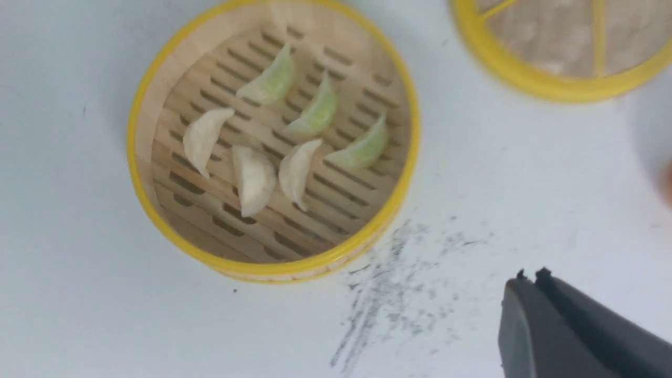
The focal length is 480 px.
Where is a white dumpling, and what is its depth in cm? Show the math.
Pixel: (201, 134)
Endpoints: (193, 165), (214, 109)
Apparent size = √((214 − 193)² + (165 − 109)²) = 60 px
Physical size ≈ 4.9 cm
Distance from the camera = focal length × physical size ÷ apparent size = 480 × 4.9 ÷ 60 = 39.2 cm
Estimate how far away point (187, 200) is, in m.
0.38
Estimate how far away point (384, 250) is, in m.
0.40
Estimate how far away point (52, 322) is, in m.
0.40
